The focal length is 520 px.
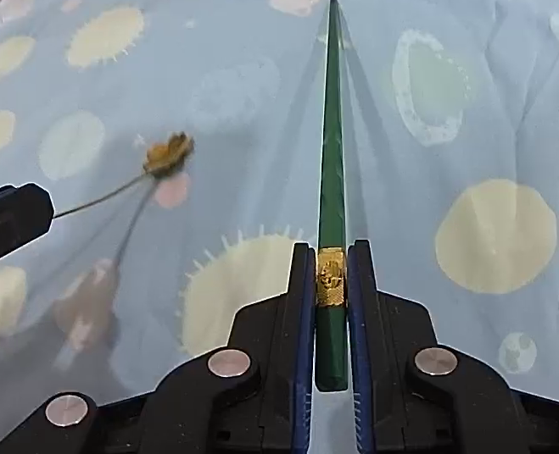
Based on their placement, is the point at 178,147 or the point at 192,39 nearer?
the point at 178,147

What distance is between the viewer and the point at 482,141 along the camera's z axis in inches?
8.12

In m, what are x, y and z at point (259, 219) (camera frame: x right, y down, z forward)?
(-0.008, -0.003, 0.223)

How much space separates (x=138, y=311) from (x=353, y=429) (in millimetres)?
102

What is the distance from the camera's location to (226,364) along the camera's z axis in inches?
3.16

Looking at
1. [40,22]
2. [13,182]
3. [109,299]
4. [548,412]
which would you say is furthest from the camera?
[40,22]

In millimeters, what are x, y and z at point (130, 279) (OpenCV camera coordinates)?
(-66, 25, 228)

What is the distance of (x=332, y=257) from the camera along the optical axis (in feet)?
0.423

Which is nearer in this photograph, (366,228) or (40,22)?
(366,228)

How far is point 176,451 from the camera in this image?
6.3cm

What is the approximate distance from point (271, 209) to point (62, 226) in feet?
0.377

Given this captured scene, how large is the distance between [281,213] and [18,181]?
0.563 ft

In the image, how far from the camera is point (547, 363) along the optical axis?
156mm

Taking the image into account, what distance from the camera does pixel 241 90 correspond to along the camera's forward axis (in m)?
0.267

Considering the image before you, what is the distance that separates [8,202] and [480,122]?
7.47 inches

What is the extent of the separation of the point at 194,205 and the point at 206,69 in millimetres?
92

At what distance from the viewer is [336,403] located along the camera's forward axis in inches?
6.85

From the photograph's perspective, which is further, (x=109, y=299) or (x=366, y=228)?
(x=109, y=299)

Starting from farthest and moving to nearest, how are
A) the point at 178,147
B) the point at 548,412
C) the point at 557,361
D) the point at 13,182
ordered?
the point at 13,182 > the point at 178,147 > the point at 557,361 > the point at 548,412

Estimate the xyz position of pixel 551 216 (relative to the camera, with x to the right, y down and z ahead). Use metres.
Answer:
(0.101, -0.001, 0.179)

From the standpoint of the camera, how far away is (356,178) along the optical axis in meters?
0.218

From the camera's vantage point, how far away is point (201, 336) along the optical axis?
0.662ft

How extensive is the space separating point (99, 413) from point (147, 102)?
0.793ft
